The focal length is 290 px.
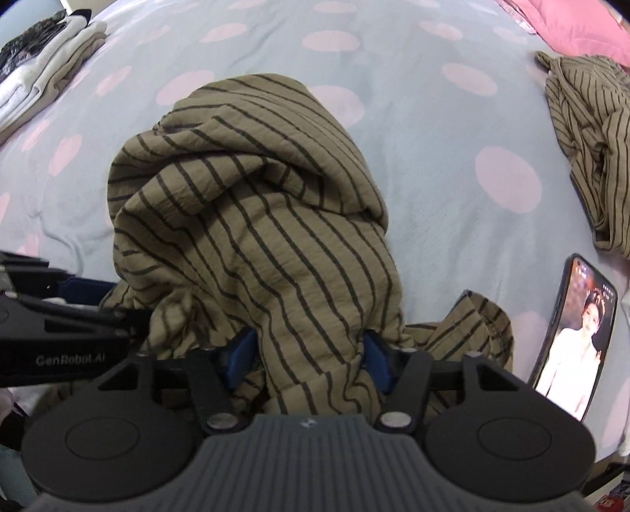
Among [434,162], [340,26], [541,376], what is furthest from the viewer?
[340,26]

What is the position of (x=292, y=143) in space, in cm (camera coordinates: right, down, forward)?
(-0.9, -5.2, 11.7)

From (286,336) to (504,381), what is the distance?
0.262 ft

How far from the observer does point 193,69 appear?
0.870 ft

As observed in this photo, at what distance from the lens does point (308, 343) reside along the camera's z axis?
4.34 inches

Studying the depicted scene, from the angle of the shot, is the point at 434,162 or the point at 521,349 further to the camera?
the point at 434,162

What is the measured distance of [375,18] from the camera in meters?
0.296

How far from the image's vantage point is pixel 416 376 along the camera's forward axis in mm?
73

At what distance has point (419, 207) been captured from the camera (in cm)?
18.5

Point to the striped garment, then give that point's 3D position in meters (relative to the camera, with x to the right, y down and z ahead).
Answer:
(256, 196), at (-0.024, -0.028, 0.117)

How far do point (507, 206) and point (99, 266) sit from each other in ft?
1.034

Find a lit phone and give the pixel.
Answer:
(579, 335)

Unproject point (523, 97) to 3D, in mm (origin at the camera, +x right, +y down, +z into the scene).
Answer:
(239, -192, 230)

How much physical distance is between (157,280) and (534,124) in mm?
347

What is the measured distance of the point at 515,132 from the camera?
20.8 centimetres

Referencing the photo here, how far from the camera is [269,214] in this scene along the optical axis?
0.119 meters

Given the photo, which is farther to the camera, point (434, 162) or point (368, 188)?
point (434, 162)

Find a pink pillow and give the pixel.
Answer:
[570,28]

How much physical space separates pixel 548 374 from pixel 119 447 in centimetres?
21.5

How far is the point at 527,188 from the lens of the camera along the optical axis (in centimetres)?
18.7
